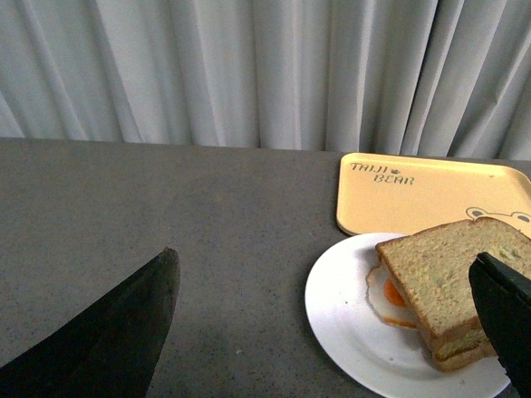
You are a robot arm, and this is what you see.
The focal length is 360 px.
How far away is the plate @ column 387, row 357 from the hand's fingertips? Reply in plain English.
Something like 28.2 cm.

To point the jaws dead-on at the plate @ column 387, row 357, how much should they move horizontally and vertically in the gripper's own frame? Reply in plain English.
It's 8.2 cm to the right and 23.6 cm down.

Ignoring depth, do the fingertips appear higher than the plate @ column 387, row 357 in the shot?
Yes.

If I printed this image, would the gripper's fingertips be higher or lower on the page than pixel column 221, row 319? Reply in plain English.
In the image, the gripper's fingertips appear higher than pixel column 221, row 319.

